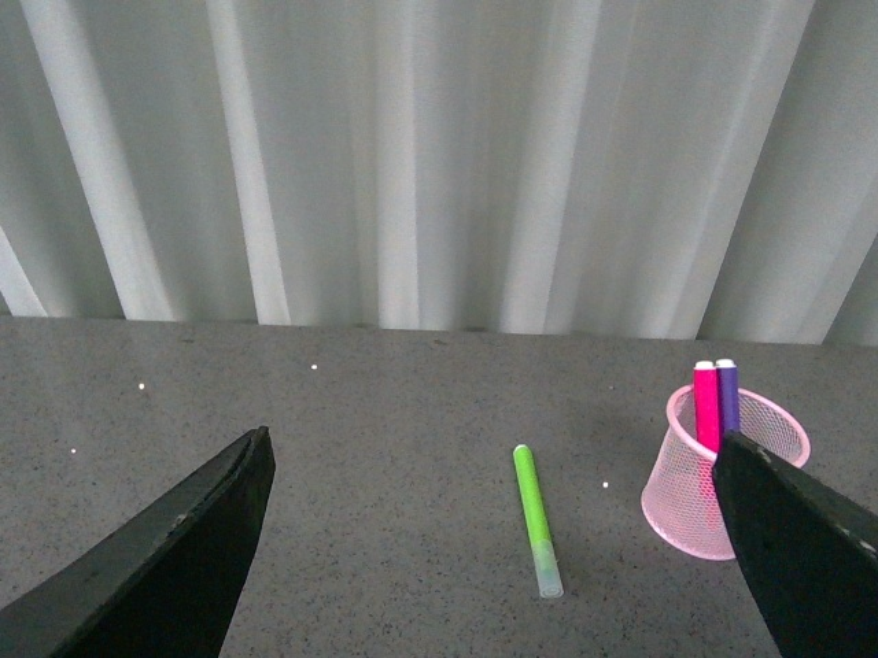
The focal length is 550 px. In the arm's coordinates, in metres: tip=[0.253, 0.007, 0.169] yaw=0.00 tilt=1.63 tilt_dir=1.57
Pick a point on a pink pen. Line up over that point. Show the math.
Pink pen: pixel (705, 391)
Spot straight below the gripper: below the image
Gap right in the image ≈ 0.169 m
Gap up in the image ≈ 0.219 m
Image right, in the arm's axes = (cos(yaw), sin(yaw)) = (cos(0.00), sin(0.00)) = (1.000, 0.000)
Image up, in the arm's axes = (-sin(yaw), cos(yaw)) = (0.000, 1.000)
Move = gap right * image right + gap up * image up = 0.169 * (1.000, 0.000) + 0.219 * (0.000, 1.000) = (0.169, 0.219) m
Target = tip + move = (0.253, 0.007) + (0.169, 0.219) = (0.422, 0.226) m
Distance to move = sqrt(0.169^2 + 0.219^2) = 0.277 m
Lined up to begin with (within 0.02 m)? 0.277 >= 0.02, so no
